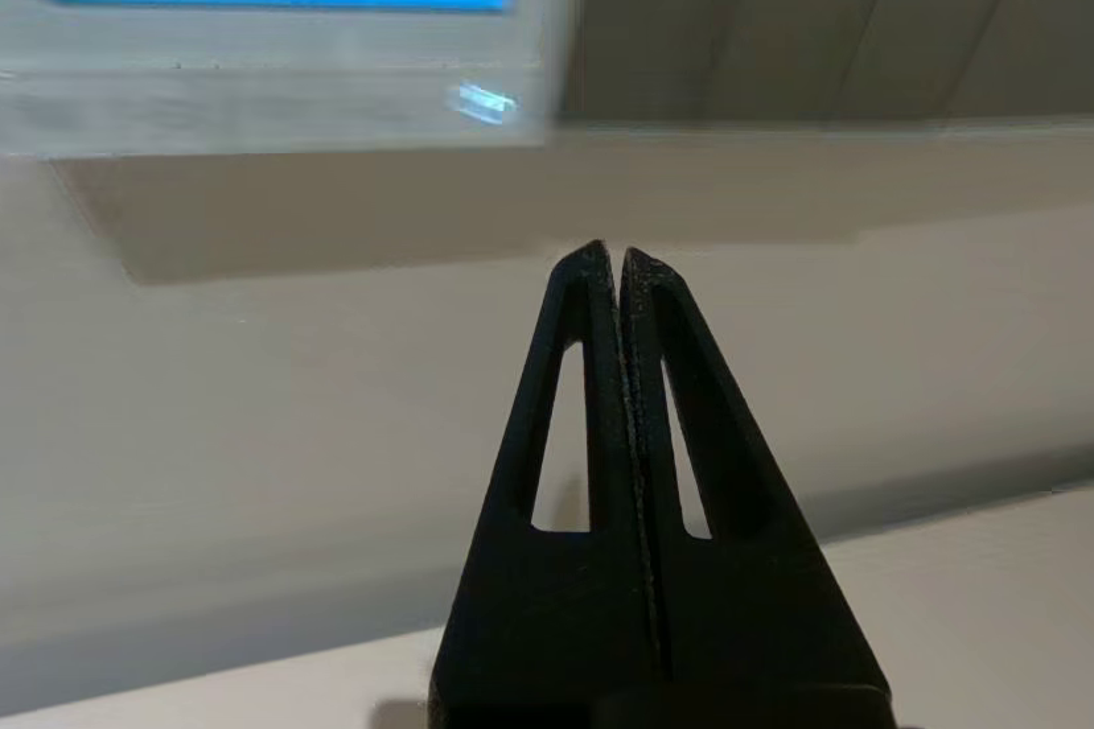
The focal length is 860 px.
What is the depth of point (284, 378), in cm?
20.3
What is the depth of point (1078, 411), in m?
0.361
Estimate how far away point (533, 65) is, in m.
0.145
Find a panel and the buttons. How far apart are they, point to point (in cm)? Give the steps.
Panel: pixel (254, 40), depth ≈ 12.8 cm
Buttons: pixel (484, 103), depth ≈ 14.7 cm
Difference in the image plane ≈ 3.3 cm
Depth difference = 14.7 − 12.8 = 1.9 cm
Distance = √(difference in the image plane² + depth difference²) = √(3.3² + 1.9²) = 3.8 cm
